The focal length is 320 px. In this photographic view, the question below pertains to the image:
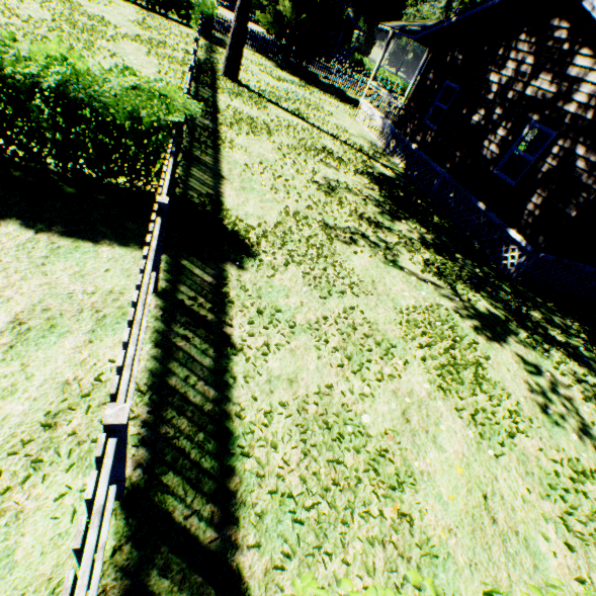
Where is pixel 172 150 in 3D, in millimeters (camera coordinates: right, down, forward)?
(-1946, -2289, 5041)

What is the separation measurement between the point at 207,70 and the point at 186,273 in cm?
1482

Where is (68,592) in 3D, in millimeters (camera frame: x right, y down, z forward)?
(-933, 1196, 1306)

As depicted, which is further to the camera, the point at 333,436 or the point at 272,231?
the point at 272,231

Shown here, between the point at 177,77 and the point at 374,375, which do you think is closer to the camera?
the point at 374,375

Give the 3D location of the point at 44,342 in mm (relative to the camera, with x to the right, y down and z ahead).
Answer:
(-2677, 470, 3412)

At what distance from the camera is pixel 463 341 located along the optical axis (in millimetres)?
6313

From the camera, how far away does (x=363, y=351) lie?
5.08 m

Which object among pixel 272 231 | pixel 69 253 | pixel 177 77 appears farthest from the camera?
pixel 177 77

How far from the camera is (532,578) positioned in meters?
3.44

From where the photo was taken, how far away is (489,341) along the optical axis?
665 centimetres

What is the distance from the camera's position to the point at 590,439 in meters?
5.50

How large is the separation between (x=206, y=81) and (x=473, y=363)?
14.6m

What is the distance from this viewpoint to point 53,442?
2.81 meters

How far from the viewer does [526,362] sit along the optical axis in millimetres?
6573

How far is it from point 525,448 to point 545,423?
3.18ft

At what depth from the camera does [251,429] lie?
3.43 m

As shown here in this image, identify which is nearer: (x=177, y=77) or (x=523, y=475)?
(x=523, y=475)

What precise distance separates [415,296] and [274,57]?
27878mm

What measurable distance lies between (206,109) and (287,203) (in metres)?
5.73

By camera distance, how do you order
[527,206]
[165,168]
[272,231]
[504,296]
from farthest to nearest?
[527,206]
[504,296]
[272,231]
[165,168]

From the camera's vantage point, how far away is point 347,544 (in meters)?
3.03

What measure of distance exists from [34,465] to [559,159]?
39.6 ft
